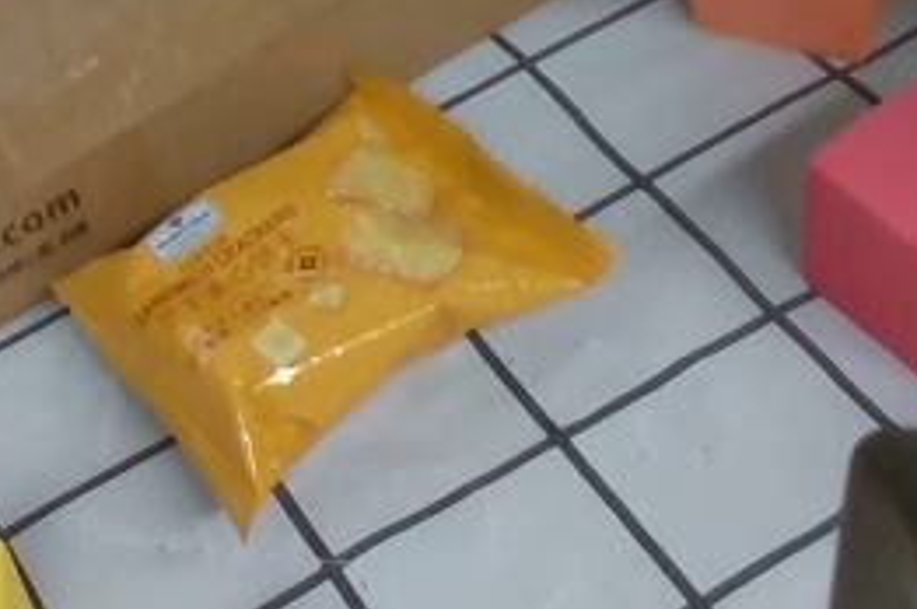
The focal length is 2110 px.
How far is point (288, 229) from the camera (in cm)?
39.0
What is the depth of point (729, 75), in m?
0.429
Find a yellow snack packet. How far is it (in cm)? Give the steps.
Location: (379, 239)
Edge pixels: (152, 406), (494, 163)
Apparent size = sqrt((494 - 152)^2 + (406 - 163)^2) = 420 px
Physical size ≈ 7.9 cm
Distance = focal length * physical size / apparent size = 2110 * 7.9 / 420 = 39.7 cm
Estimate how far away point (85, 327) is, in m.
0.401
